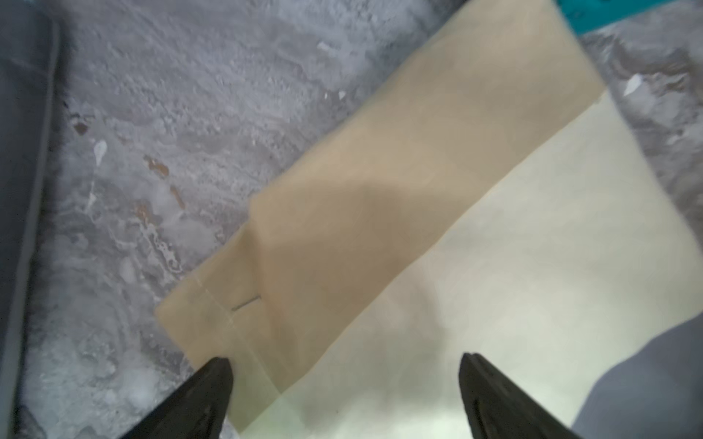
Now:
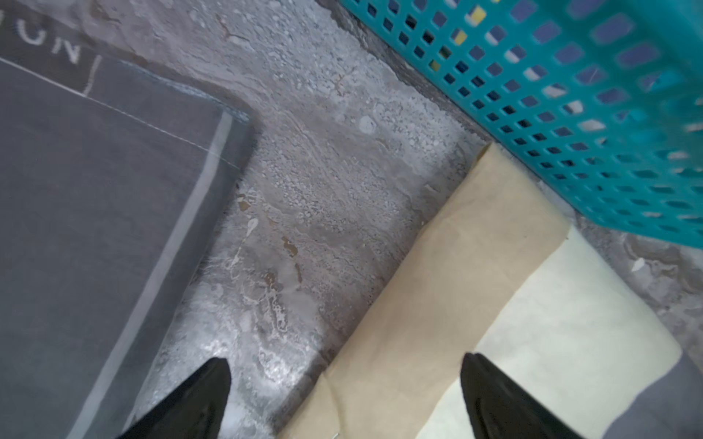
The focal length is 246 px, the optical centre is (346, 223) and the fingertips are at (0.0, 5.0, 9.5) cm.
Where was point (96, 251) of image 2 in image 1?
out of view
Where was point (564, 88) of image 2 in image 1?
out of view
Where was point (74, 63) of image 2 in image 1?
out of view
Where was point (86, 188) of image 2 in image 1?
out of view
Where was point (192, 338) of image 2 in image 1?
[67, 305]
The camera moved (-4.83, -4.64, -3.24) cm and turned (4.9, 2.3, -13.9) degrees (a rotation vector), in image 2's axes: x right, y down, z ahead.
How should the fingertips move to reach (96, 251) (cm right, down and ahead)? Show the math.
In image 1: out of view, so can't triangulate
Depth ≈ 10.8 cm
Right of the camera = (x - centre x) × depth / focal length = (96 - 346) × 10.8 / 246 = -11.0 cm
Down from the camera = (y - centre y) × depth / focal length = (251 - 223) × 10.8 / 246 = 1.2 cm
Offset = (right, down, depth) - fingertips = (-11.0, 1.2, 10.8) - (0.0, 5.0, 9.5) = (-11.0, -3.8, 1.3) cm
Between the fingers? no
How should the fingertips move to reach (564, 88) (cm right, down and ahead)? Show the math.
In image 1: out of view, so can't triangulate
Depth ≈ 9.3 cm
Right of the camera ≈ 8.2 cm
Down from the camera ≈ -4.8 cm
Offset = (right, down, depth) - fingertips = (8.2, -4.8, 9.3) - (0.0, 5.0, 9.5) = (8.2, -9.8, -0.2) cm
Between the fingers? no
